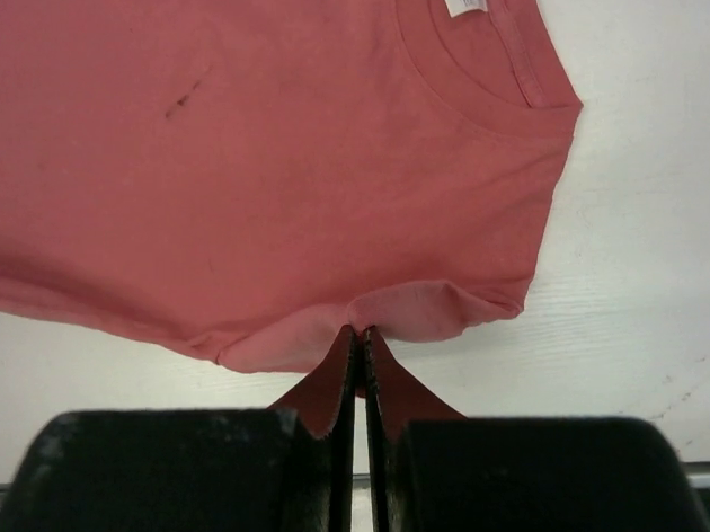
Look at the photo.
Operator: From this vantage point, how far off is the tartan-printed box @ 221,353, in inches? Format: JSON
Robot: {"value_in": null}
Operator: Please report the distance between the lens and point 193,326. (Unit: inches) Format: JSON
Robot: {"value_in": 13.1}
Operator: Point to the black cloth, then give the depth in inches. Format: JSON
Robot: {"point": null, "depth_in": null}
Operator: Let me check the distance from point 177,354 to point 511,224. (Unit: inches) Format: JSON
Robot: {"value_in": 10.4}
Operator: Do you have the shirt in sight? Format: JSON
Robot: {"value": true}
